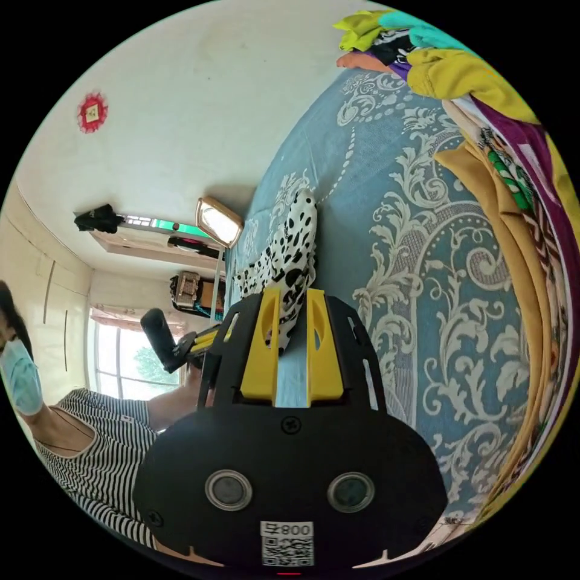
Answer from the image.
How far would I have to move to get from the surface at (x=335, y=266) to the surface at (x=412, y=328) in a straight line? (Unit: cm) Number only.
15.9
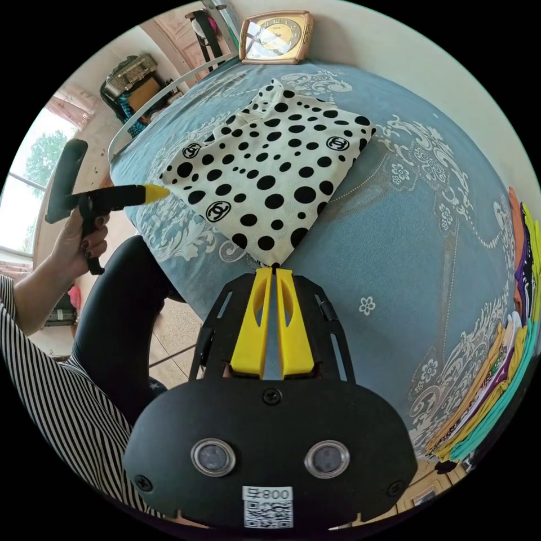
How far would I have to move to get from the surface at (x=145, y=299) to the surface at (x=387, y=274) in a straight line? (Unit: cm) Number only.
47.8
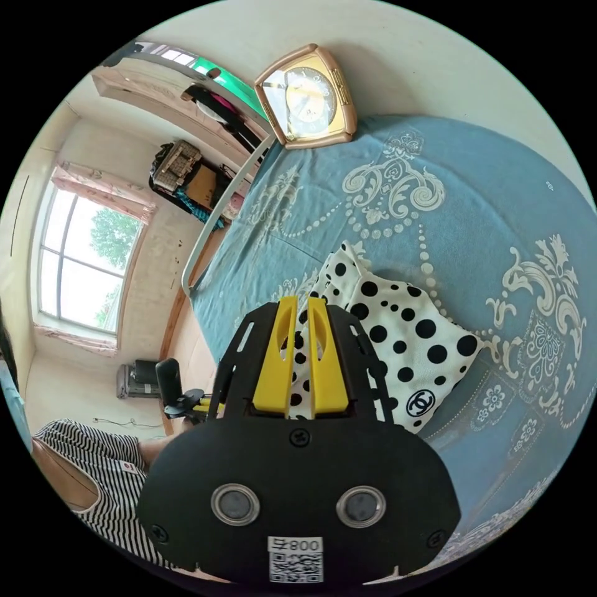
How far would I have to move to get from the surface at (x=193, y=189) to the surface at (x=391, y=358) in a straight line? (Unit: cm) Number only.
242.4
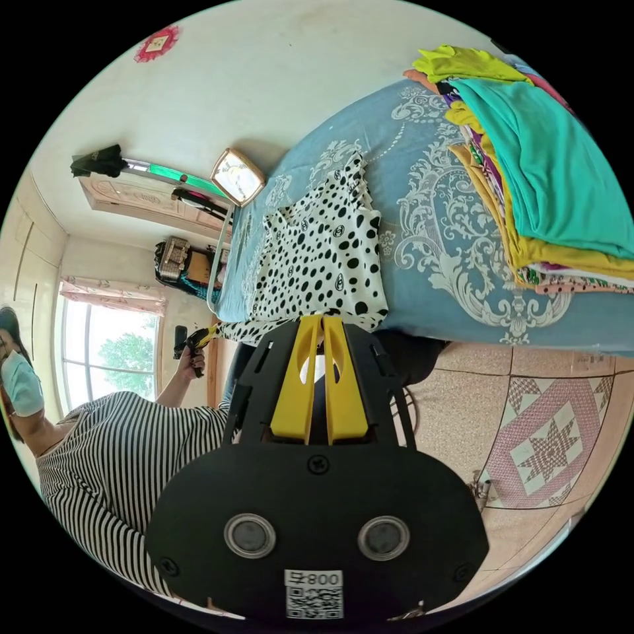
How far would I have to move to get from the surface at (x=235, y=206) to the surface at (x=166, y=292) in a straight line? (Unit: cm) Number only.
242.2
